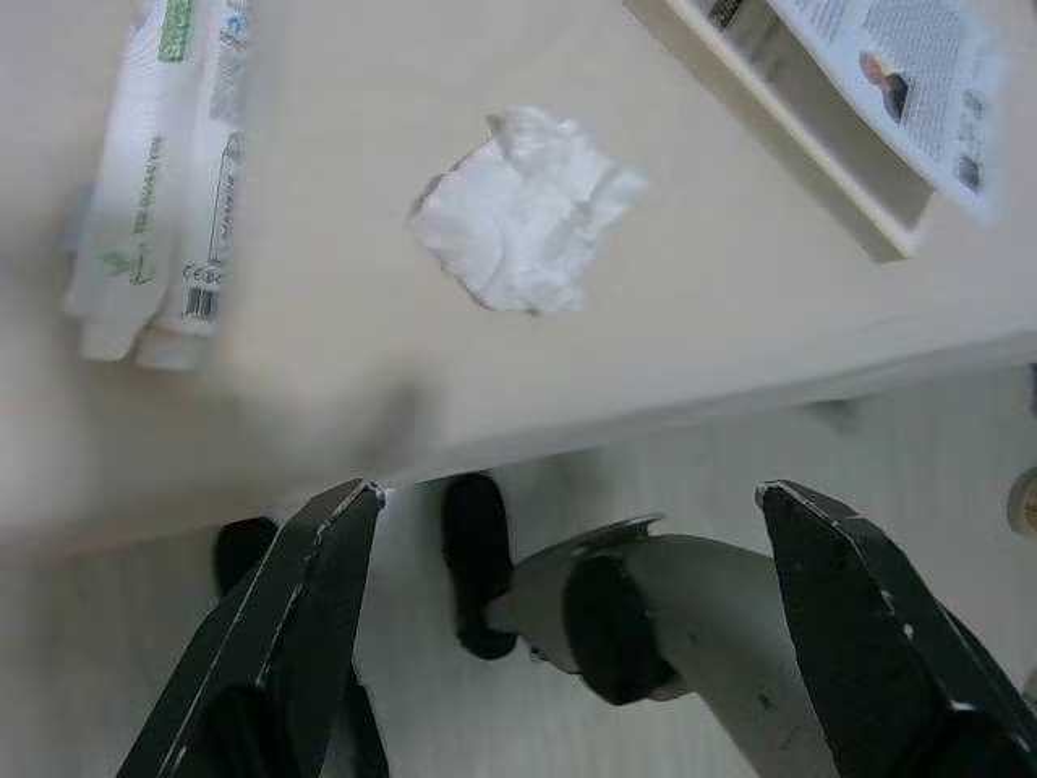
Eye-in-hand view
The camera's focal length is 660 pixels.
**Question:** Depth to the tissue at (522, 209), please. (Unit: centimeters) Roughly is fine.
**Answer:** 27 centimeters.

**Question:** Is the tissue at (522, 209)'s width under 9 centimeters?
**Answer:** Yes.

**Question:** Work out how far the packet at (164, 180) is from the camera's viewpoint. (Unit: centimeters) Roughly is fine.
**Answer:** 19 centimeters.

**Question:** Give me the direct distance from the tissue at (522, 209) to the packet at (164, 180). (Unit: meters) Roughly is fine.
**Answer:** 0.13 meters.

